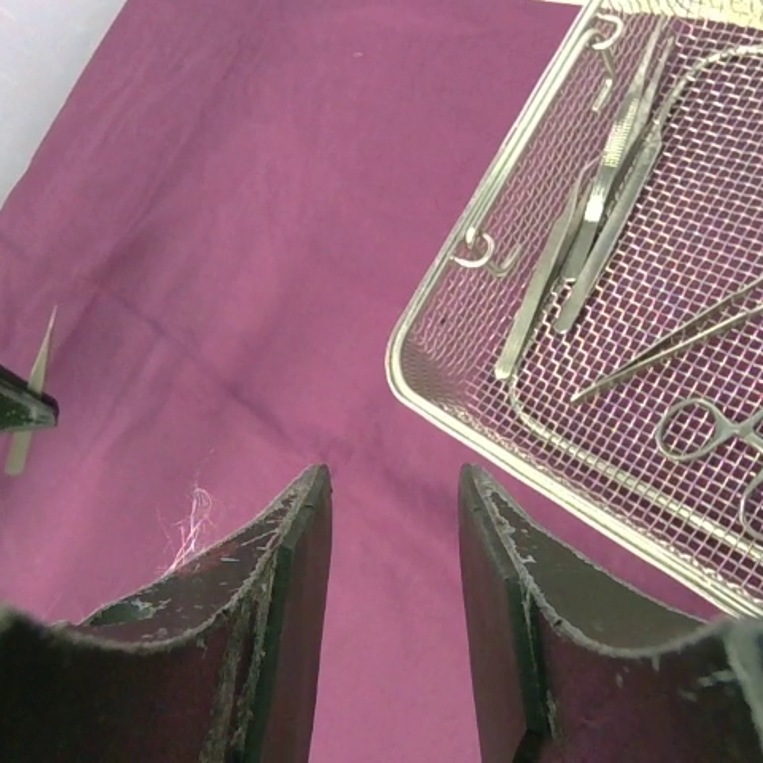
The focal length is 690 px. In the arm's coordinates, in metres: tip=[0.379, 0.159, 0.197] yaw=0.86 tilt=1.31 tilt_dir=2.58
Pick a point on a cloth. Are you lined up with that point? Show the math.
Cloth: pixel (242, 191)
Where the gripper would land if lowered vertically: (608, 576)
Gap right in the picture ≈ -0.233 m
Gap up in the picture ≈ 0.289 m
Picture right, in the arm's axes = (cos(yaw), sin(yaw)) = (cos(0.86), sin(0.86)) = (0.652, 0.758)
Picture up, in the arm's axes = (-sin(yaw), cos(yaw)) = (-0.758, 0.652)
Move = gap right * picture right + gap up * picture up = -0.233 * (0.652, 0.758) + 0.289 * (-0.758, 0.652) = (-0.371, 0.012) m
Target = tip + move = (0.379, 0.159) + (-0.371, 0.012) = (0.008, 0.171) m
Length of the move = sqrt((-0.371)^2 + 0.012^2) = 0.371 m
Lined up (within 0.02 m)? 0.371 >= 0.02, so no
